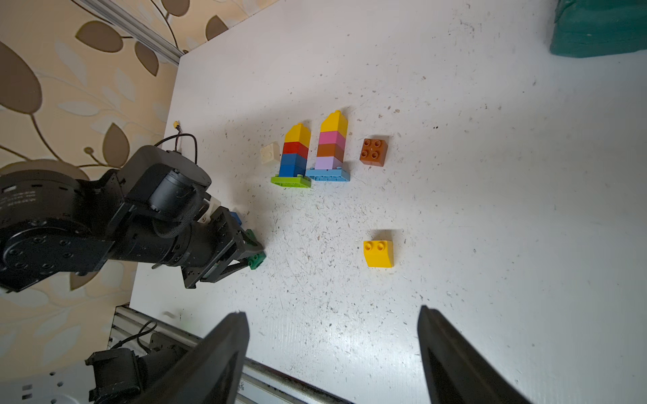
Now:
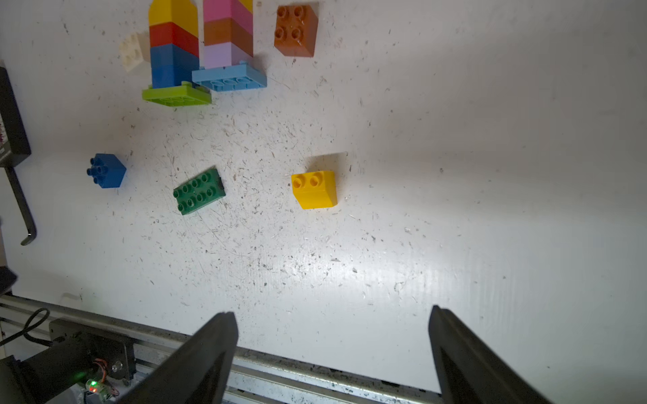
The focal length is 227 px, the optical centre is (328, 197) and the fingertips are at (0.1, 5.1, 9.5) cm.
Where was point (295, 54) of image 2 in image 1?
[371, 164]
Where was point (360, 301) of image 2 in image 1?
[408, 351]
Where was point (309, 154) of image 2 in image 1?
[375, 228]
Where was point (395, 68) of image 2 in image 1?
[439, 179]
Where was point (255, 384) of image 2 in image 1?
out of view
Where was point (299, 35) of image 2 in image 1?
[377, 155]
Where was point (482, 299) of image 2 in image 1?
[516, 363]
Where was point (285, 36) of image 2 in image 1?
[367, 155]
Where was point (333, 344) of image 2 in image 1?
[383, 389]
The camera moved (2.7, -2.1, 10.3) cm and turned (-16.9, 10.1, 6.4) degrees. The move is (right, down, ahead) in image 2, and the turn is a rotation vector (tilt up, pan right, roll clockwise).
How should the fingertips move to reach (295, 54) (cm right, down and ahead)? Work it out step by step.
Same point in image 1: (371, 164)
Lens distortion: small, but non-square pixels can throw off triangulation
Depth ≈ 21.7 cm
Right of the camera ≈ -3.2 cm
Down from the camera ≈ -12.8 cm
From the fingertips = (right, down, depth) - fingertips = (-3.2, -12.8, 21.7) - (0.1, 5.1, 9.5) = (-3.3, -17.9, 12.2) cm
Would the fingertips close on that exact spot? no
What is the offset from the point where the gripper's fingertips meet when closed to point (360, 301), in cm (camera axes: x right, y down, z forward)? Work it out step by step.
Same point in image 1: (408, 351)
Lens distortion: small, but non-square pixels can throw off triangulation
Depth ≈ 22.5 cm
Right of the camera ≈ 3.2 cm
Down from the camera ≈ 9.7 cm
From the fingertips = (right, down, depth) - fingertips = (3.2, 9.7, 22.5) - (0.1, 5.1, 9.5) = (3.1, 4.6, 13.0) cm
Would the fingertips close on that exact spot? no
